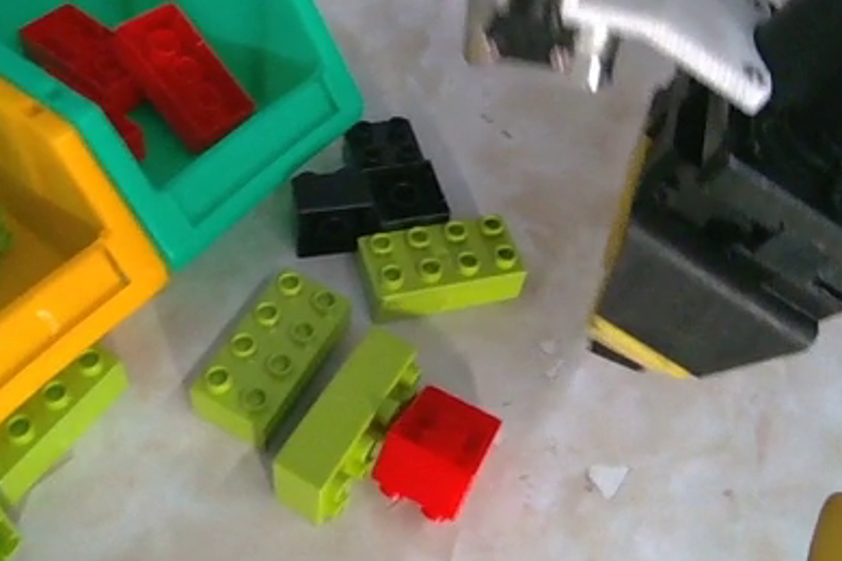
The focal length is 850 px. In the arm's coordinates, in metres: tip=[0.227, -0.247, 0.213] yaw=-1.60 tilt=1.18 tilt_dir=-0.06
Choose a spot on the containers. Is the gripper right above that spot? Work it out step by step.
Containers: pixel (266, 130)
Spot straight below the gripper: below the picture
Error right in the picture ≈ -0.037 m
Error up in the picture ≈ 0.226 m
Picture right, in the arm's axes = (cos(yaw), sin(yaw)) = (cos(-1.60), sin(-1.60)) = (-0.029, -1.000)
Picture up, in the arm's axes = (-sin(yaw), cos(yaw)) = (1.000, -0.029)
Move = error right × picture right + error up × picture up = -0.037 × (-0.029, -1.000) + 0.226 × (1.000, -0.029) = (0.227, 0.030) m
Goal = tip + move = (0.227, -0.247) + (0.227, 0.030) = (0.454, -0.217) m
Length of the move = √(0.227² + 0.030²) = 0.229 m
Lined up (within 0.02 m)? 0.229 ≥ 0.02, so no
